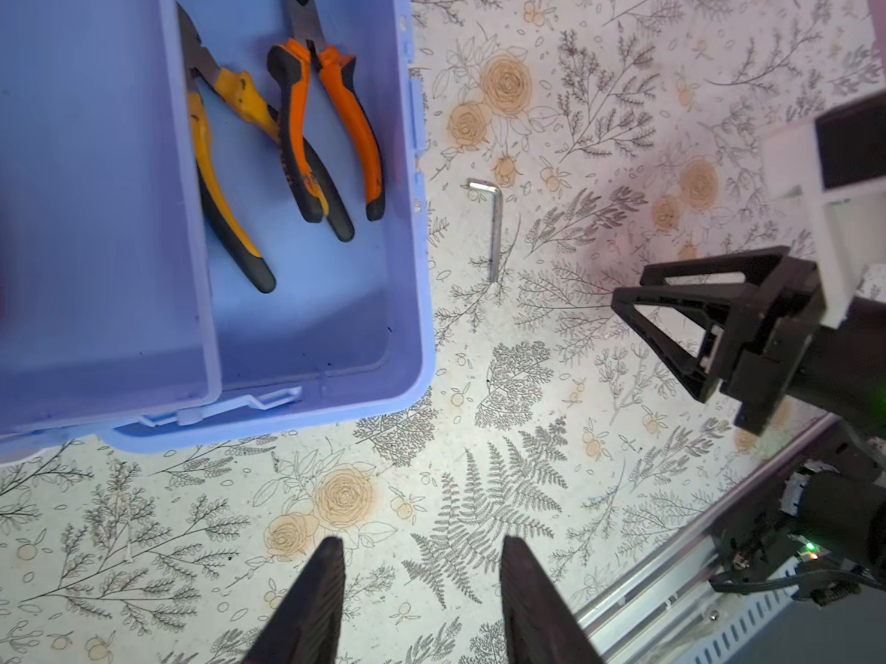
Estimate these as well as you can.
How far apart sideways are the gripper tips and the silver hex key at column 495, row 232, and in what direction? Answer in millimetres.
Right 54 mm
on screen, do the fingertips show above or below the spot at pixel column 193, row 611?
Above
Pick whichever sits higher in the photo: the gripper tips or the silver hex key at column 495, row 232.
The silver hex key at column 495, row 232
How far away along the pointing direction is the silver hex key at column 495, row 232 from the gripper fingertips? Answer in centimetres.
22.4 cm
